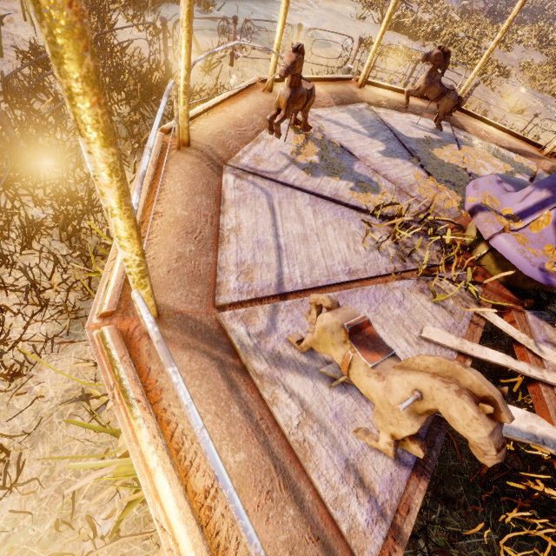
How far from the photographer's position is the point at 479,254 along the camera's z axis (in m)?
2.89

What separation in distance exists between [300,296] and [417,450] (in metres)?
1.25

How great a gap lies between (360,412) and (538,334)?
2111mm

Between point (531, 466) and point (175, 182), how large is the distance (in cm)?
466

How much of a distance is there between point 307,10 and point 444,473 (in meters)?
17.3

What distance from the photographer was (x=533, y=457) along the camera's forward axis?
2986mm

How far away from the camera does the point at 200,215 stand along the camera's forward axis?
2385 millimetres

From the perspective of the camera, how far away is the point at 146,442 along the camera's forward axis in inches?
52.8

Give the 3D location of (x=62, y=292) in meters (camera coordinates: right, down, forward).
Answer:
(-2.71, 0.18, 3.50)

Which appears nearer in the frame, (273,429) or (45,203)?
(273,429)

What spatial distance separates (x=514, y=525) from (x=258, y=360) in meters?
3.03

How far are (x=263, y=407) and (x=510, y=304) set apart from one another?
2450 millimetres

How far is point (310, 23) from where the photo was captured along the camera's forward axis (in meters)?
11.5

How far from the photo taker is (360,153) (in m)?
3.77

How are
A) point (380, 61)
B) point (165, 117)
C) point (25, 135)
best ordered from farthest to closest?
point (380, 61) > point (165, 117) > point (25, 135)

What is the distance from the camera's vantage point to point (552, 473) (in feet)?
9.68

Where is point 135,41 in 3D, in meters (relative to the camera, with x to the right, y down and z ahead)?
(-3.54, -5.90, 6.93)

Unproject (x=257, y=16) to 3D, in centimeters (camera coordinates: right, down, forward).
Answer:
(-77, -983, 1044)

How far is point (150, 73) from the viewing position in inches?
217

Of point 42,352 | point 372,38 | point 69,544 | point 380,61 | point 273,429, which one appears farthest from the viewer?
point 372,38

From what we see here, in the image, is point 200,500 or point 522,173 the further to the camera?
point 522,173

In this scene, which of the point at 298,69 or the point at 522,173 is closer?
the point at 298,69

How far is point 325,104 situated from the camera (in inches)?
171
